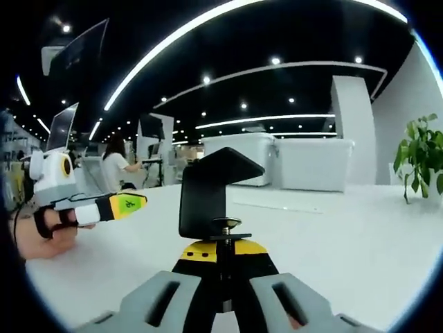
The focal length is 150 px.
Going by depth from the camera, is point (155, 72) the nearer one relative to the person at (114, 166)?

nope

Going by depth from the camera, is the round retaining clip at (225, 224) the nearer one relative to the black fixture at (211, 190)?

yep

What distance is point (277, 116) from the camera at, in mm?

4612

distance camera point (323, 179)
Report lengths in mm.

569

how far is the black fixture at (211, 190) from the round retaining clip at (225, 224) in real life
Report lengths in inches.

1.4

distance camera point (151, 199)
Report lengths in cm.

45.4

